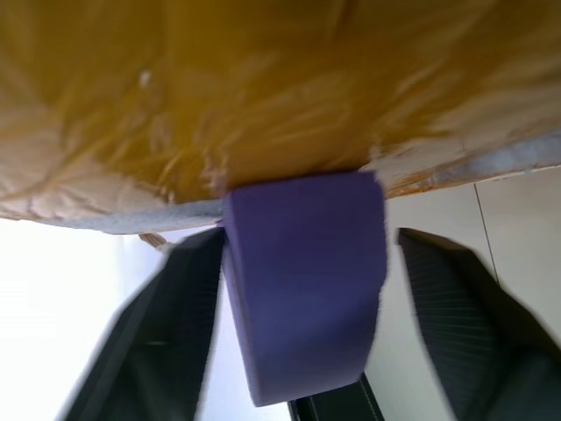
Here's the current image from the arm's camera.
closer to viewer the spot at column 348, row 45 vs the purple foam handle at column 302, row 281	the spot at column 348, row 45
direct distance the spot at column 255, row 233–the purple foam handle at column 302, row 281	15 mm
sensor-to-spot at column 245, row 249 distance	75 mm
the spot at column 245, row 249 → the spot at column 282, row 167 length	20 mm
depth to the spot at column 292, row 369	89 mm
